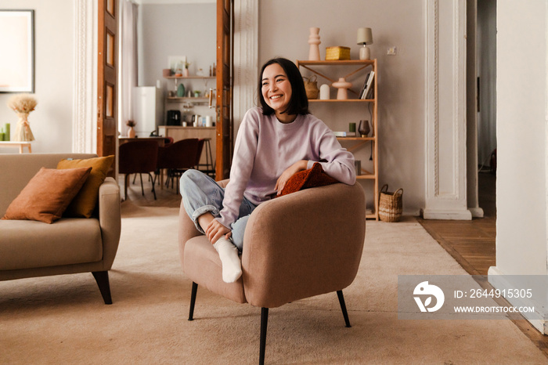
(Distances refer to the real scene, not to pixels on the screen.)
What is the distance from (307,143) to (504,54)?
44.6 inches

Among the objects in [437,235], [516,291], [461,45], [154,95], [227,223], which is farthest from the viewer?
[154,95]

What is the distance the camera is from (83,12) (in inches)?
205

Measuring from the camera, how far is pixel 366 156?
511 cm

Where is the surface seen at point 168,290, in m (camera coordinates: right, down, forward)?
(-0.55, 0.56, 2.50)

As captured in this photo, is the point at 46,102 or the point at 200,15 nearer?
the point at 46,102

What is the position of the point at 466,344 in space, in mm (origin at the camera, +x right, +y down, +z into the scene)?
(735, 616, 1832)

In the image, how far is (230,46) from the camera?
201 inches

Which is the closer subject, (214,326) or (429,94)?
(214,326)

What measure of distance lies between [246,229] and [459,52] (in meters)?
3.99

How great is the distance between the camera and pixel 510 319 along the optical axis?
208 cm

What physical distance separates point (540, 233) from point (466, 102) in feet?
10.9

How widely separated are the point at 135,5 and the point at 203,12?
1.35m

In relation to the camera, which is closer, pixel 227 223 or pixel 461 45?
pixel 227 223

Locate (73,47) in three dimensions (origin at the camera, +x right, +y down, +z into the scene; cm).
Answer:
(-220, -148, 527)

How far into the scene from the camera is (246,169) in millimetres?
1953

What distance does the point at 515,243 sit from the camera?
2.25 metres

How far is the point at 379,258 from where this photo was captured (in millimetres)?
3195

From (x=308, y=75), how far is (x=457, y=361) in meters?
3.83

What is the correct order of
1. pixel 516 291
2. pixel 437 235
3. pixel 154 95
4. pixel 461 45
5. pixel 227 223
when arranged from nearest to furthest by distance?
pixel 227 223 < pixel 516 291 < pixel 437 235 < pixel 461 45 < pixel 154 95

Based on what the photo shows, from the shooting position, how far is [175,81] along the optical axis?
9758 millimetres

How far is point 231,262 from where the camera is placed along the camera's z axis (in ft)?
5.45

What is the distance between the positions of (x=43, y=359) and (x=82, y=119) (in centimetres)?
402
